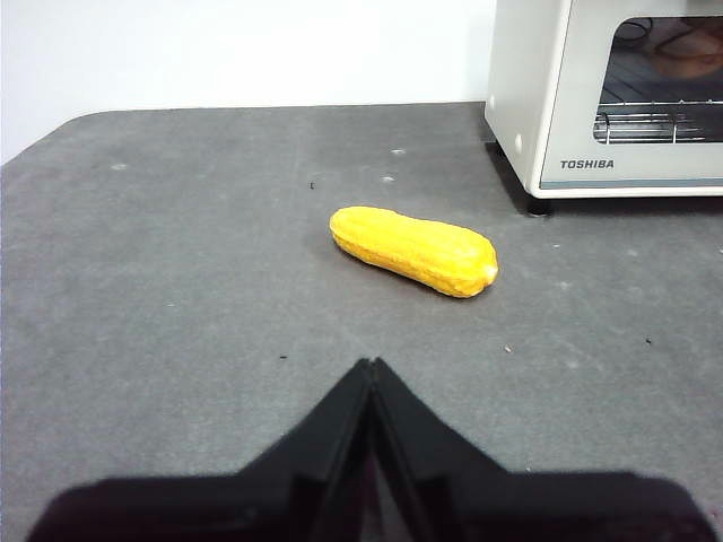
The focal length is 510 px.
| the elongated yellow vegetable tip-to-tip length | 0.132 metres |
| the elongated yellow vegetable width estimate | 0.041 metres |
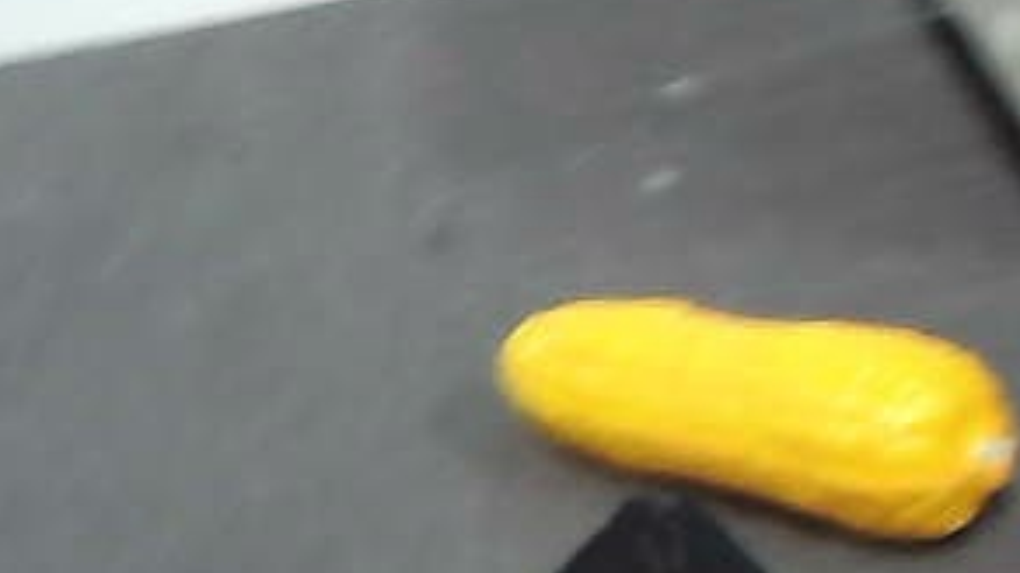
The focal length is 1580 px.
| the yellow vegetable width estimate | 0.042 metres |
